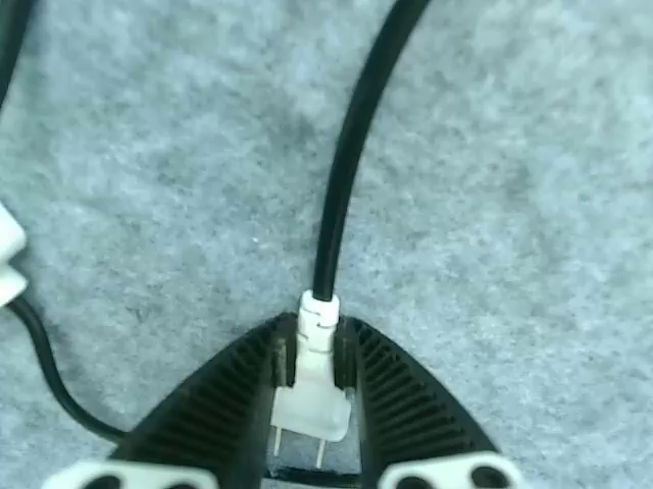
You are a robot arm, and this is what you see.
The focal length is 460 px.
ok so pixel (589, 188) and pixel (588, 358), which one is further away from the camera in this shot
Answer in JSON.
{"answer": "pixel (588, 358)"}
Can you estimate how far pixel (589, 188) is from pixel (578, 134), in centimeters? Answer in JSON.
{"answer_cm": 1.3}
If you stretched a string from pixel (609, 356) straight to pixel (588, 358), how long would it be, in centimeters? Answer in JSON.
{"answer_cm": 0.5}
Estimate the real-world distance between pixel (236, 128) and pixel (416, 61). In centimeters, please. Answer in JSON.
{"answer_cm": 3.8}
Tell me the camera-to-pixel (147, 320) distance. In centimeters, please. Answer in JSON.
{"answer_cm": 11.9}
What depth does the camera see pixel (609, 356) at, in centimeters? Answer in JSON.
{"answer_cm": 11.9}
